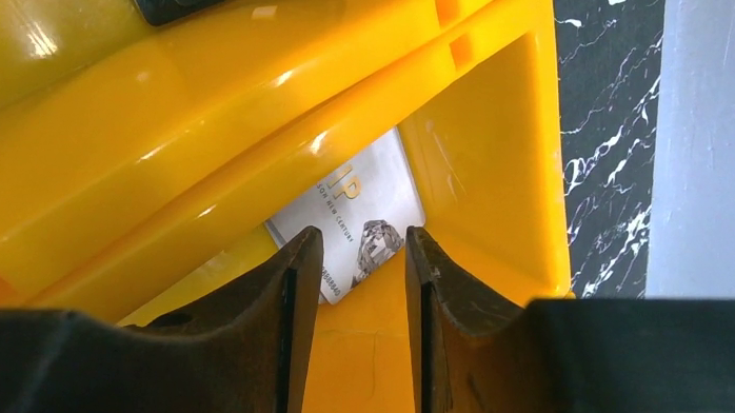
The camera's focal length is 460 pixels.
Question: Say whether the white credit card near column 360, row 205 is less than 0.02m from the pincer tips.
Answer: no

